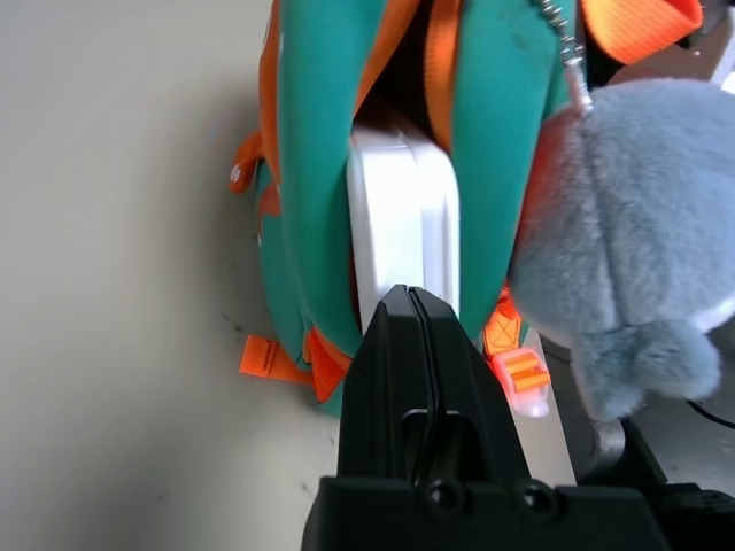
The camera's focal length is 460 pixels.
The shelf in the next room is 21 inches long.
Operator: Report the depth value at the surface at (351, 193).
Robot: I'd estimate 132 millimeters.
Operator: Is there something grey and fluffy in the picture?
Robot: Yes, on the right side.
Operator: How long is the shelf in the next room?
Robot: The shelf in the next room is 21 inches long.
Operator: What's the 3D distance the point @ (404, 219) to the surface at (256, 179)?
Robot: About 185 millimeters, straight-line.
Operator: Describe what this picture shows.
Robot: A black gripper points at a white object tucked inside an open green and orange bag, with a grey plush toy hanging on a chain beside it.
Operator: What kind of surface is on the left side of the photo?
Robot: It is a plain, light grey surface with a few dark marks.
